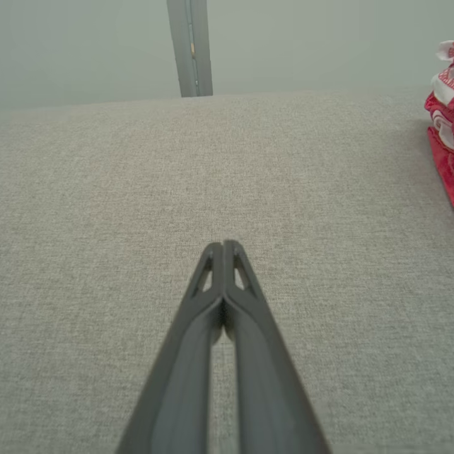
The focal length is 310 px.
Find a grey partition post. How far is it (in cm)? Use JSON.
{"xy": [188, 17], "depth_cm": 61.6}
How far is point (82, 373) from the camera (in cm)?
15.3
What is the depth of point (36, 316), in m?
0.17
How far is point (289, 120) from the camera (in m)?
0.32
